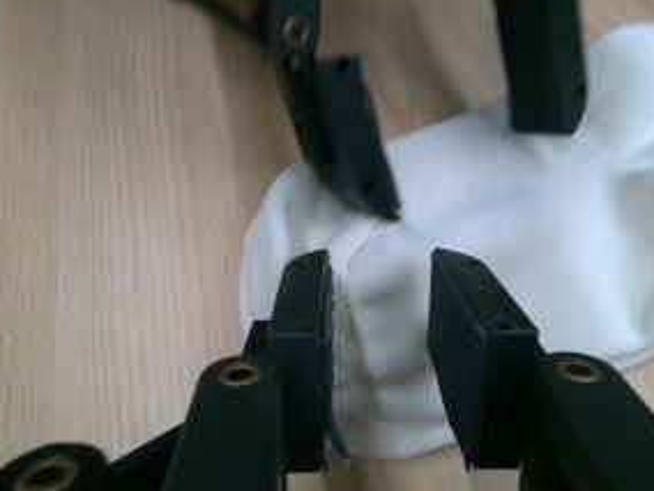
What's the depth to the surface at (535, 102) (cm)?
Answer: 14.0
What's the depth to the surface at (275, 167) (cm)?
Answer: 14.9
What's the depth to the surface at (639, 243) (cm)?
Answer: 13.4
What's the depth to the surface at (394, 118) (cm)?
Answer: 15.9
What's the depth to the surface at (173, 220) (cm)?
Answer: 14.0
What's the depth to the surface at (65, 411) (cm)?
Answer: 11.5
